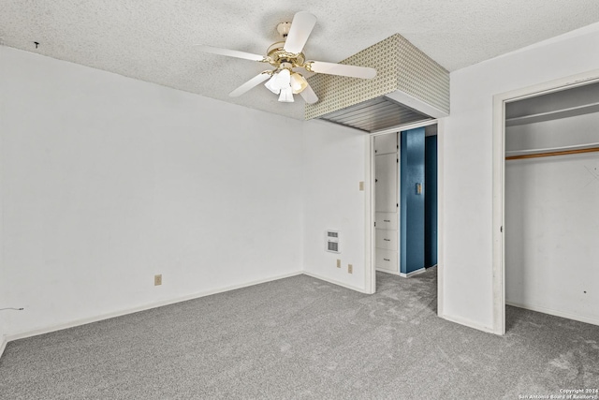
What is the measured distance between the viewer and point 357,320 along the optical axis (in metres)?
2.69

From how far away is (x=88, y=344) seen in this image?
225 cm

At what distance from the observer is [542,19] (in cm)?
192

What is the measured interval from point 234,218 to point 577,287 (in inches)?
142

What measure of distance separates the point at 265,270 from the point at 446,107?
291 cm

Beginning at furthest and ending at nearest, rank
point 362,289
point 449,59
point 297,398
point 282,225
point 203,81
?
1. point 282,225
2. point 362,289
3. point 203,81
4. point 449,59
5. point 297,398

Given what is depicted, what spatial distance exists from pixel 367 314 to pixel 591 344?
1.68 meters

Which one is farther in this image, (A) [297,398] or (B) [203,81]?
(B) [203,81]

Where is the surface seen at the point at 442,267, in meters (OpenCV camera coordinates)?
(1.36, 0.64, 2.75)

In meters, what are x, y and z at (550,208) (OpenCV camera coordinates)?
(2.48, 0.08, 2.85)

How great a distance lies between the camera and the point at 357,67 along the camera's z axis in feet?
6.03

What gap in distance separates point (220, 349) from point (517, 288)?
3.02 metres

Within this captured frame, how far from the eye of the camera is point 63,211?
2.55 meters

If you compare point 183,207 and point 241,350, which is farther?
point 183,207

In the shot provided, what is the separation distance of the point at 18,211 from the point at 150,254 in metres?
1.10

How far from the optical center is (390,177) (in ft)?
14.6

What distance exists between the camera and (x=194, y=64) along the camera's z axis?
8.59 feet

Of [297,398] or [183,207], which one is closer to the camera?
[297,398]

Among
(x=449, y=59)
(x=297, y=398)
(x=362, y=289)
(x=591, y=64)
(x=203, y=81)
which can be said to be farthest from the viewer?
(x=362, y=289)

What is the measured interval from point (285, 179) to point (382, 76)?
2.35 metres

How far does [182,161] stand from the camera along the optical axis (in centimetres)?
328

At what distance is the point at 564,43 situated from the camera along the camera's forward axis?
211 cm

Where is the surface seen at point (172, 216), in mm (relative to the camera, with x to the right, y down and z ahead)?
(-1403, 186, 3201)
